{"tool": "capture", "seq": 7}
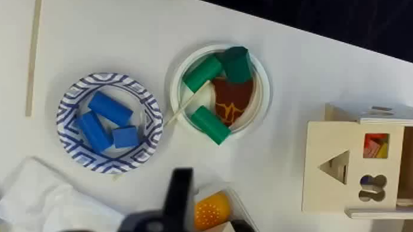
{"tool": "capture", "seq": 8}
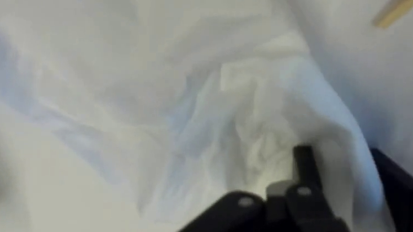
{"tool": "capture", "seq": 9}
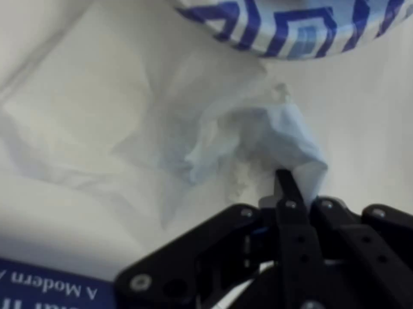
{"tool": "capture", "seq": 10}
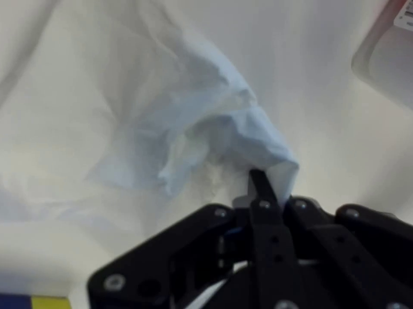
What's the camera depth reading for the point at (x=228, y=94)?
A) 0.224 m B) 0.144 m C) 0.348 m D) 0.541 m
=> B)
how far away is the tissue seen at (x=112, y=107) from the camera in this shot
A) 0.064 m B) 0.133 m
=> B)
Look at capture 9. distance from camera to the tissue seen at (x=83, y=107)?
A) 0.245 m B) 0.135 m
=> B)
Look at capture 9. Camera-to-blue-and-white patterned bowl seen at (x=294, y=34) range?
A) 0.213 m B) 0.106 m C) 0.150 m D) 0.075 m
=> B)
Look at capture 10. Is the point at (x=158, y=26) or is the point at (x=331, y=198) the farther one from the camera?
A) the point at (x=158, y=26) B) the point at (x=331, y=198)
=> B)
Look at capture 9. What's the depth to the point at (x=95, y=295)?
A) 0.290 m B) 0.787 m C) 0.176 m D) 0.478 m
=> C)
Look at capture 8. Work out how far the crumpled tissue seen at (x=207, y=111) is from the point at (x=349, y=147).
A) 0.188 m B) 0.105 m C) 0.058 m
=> C)
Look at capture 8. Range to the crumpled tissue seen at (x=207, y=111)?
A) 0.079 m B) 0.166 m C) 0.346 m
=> B)
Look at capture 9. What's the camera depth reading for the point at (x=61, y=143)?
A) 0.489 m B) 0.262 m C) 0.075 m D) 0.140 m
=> D)
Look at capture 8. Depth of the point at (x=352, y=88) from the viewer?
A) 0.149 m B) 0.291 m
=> A)
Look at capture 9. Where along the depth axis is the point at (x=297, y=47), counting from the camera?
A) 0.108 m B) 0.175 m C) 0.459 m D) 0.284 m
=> A)
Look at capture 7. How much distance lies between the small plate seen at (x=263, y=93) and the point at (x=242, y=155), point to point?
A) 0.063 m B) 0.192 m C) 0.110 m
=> C)
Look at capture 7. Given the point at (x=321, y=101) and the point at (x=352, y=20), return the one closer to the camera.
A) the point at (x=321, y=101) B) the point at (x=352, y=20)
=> A)
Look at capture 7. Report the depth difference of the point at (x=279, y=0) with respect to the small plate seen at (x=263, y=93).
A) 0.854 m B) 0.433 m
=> A)
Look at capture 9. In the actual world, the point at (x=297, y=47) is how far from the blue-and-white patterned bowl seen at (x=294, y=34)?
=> 0.005 m
